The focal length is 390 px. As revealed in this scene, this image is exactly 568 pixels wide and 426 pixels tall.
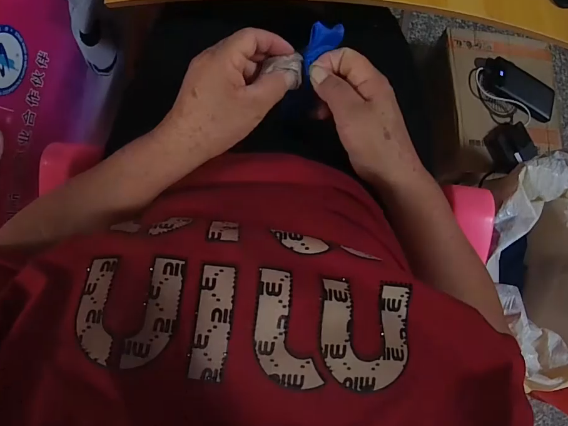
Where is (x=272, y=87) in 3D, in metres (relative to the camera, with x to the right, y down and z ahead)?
(-0.005, -0.089, 0.266)

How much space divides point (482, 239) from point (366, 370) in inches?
9.25

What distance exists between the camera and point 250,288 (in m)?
0.175

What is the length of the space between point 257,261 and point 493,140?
655 mm

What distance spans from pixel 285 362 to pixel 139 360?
64 millimetres

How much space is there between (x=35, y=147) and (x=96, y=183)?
0.965 feet

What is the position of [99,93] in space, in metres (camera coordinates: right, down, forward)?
(-0.308, -0.206, 0.578)

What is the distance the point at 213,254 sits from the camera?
18.2cm

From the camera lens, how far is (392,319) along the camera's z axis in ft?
0.602

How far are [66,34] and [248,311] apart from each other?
509 mm

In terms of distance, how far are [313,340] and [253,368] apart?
3.0 centimetres

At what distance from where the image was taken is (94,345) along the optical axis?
0.145m

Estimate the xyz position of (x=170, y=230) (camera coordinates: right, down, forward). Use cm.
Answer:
(-5.7, 0.9, 19.0)

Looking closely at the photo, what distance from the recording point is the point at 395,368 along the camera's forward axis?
164 mm

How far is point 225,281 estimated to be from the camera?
0.175m

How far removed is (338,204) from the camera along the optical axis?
0.873 feet

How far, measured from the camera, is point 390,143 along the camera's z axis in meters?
0.262

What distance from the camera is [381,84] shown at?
10.34 inches
